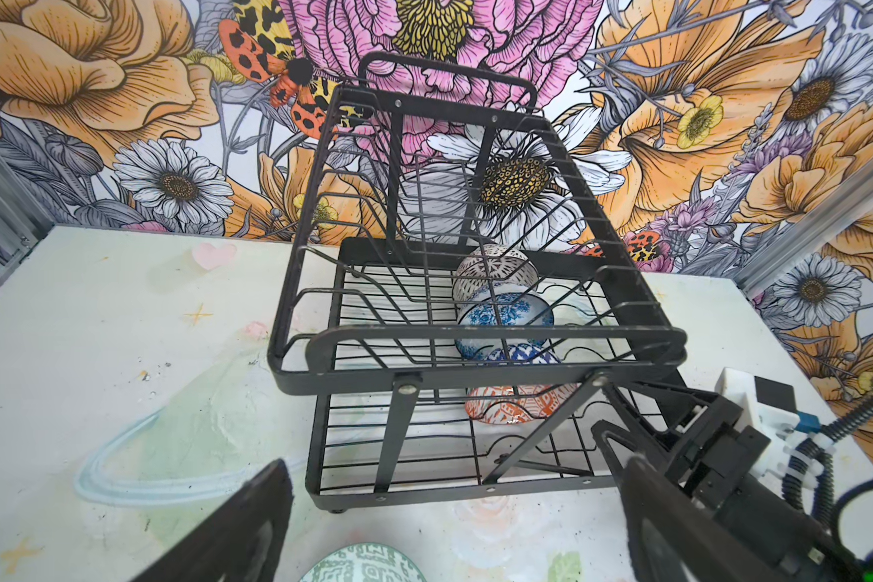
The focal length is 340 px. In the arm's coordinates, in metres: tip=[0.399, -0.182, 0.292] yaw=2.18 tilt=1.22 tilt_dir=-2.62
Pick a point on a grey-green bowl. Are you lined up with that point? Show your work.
Grey-green bowl: at (361, 573)
Spot straight below the gripper: (391, 572)
Gap right in the image: about -0.022 m
Gap up in the image: about 0.000 m
Image right, in the arm's axes = (cos(yaw), sin(yaw)) = (cos(2.18), sin(2.18)) = (-0.572, 0.820)
Image up, in the arm's axes = (-sin(yaw), cos(yaw)) = (-0.820, -0.572)
Move = gap right * image right + gap up * image up = -0.022 * (-0.572, 0.820) + 0.000 * (-0.820, -0.572) = (0.013, -0.018) m
Target = tip + move = (0.399, -0.182) + (0.013, -0.018) = (0.412, -0.200) m
Length of the move = sqrt(0.013^2 + (-0.018)^2) = 0.022 m
Lined up (within 0.02 m)? 0.022 >= 0.02, so no
